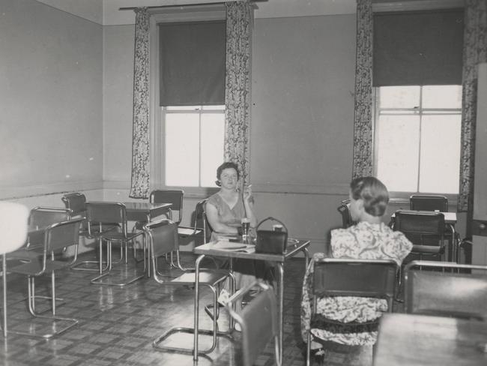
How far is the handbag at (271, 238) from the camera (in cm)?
347.9
